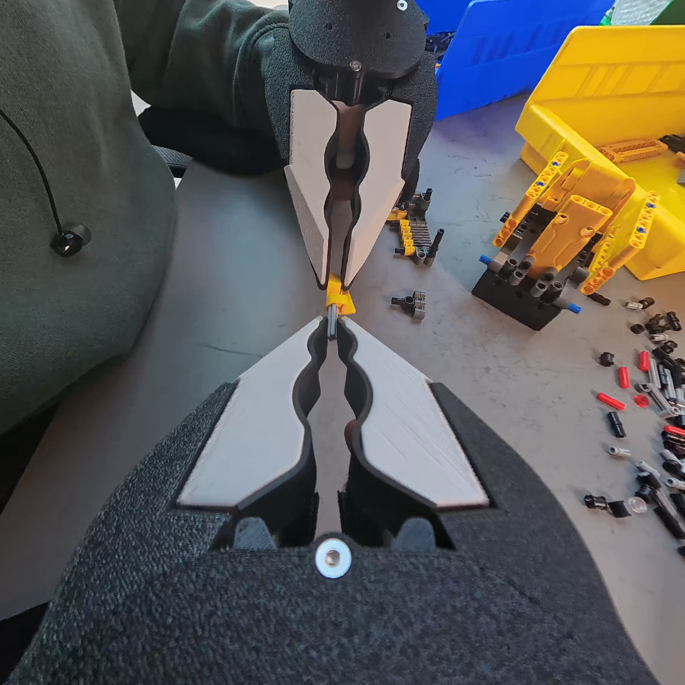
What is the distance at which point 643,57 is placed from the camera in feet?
1.051

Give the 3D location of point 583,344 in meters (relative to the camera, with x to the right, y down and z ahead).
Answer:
(0.177, 0.002, 0.239)

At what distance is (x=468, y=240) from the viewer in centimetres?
28.6

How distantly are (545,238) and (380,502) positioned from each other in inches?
8.38

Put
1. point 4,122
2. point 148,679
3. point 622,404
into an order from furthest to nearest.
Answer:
point 622,404, point 4,122, point 148,679

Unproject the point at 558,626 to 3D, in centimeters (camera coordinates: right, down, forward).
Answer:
(3.0, 4.0, 4.4)

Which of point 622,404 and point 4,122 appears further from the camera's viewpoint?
point 622,404

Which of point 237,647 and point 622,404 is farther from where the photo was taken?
point 622,404

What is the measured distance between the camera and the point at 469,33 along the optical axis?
1.029ft

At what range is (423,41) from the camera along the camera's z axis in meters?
0.175

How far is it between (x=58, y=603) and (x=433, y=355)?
0.676ft

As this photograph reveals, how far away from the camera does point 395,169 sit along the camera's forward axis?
0.172 meters

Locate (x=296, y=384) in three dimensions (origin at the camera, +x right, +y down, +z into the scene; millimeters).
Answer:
(-14, 13, 94)

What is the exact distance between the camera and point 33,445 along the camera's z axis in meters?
0.173

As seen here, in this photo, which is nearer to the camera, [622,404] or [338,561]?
[338,561]

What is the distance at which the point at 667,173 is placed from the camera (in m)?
0.369

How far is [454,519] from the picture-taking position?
2.38 inches

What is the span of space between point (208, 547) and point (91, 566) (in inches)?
0.74

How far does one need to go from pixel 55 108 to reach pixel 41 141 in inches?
0.86

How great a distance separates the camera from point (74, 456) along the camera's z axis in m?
0.165

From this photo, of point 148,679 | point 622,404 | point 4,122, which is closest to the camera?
point 148,679

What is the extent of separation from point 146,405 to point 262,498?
15.5 centimetres

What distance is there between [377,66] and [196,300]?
0.174 metres
